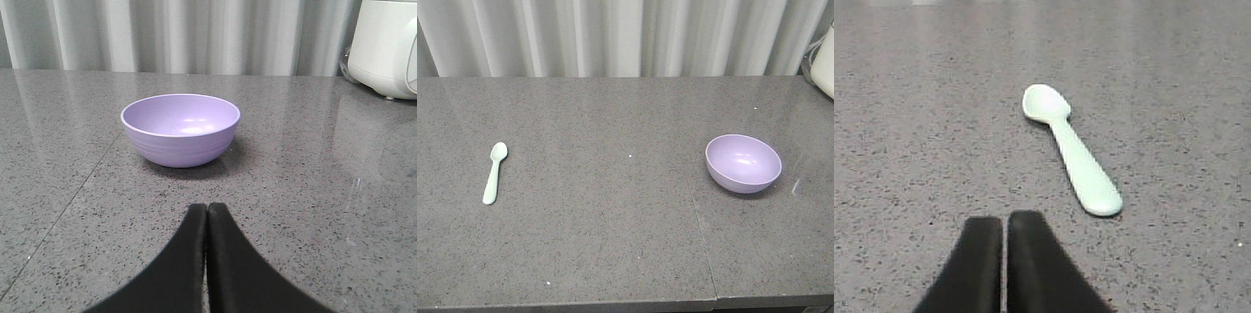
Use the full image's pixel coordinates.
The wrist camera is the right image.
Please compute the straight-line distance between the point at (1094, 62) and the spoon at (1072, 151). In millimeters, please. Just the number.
184
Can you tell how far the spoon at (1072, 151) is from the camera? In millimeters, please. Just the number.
393
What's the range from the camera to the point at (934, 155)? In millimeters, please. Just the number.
406
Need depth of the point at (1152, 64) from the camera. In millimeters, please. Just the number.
553
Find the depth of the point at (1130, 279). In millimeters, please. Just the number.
303
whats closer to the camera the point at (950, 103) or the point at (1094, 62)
point at (950, 103)
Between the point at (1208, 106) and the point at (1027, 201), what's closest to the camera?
point at (1027, 201)
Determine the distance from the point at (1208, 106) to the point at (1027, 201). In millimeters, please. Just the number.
181
